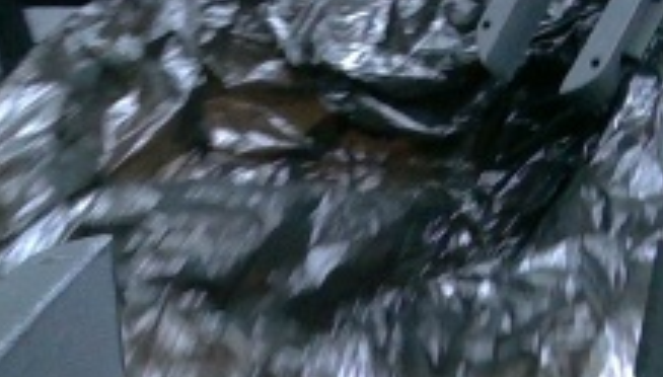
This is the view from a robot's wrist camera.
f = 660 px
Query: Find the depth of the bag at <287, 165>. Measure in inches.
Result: 11.4 in
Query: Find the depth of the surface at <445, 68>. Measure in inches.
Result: 10.0 in
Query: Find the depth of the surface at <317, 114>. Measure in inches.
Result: 11.2 in
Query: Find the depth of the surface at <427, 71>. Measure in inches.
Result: 10.0 in
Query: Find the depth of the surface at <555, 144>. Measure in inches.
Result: 9.0 in
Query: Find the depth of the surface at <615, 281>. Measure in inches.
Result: 6.0 in
